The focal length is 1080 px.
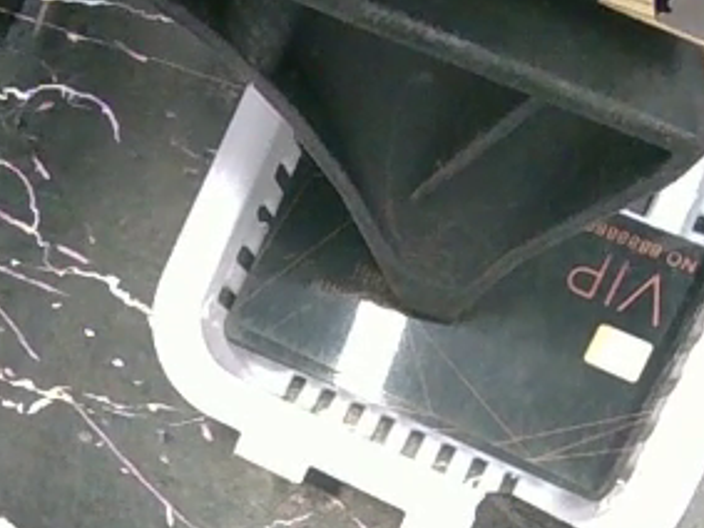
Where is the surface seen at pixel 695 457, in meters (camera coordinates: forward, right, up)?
(0.201, 0.060, -0.035)

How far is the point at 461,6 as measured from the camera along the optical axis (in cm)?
15.0

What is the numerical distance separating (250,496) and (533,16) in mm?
134

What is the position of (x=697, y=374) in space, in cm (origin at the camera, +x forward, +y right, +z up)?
(20.5, 6.1, -2.1)

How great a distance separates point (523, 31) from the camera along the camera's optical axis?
0.152 metres

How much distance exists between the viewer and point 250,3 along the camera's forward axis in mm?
156

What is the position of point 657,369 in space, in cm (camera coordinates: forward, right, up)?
(22.3, 5.9, -2.2)

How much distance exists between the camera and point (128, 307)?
0.258 metres

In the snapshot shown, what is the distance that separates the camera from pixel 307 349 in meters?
0.231

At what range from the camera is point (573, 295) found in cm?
23.0

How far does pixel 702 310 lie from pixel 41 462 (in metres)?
0.149

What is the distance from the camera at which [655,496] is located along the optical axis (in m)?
0.200

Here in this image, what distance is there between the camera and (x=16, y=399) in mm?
255

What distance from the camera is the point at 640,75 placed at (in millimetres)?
157
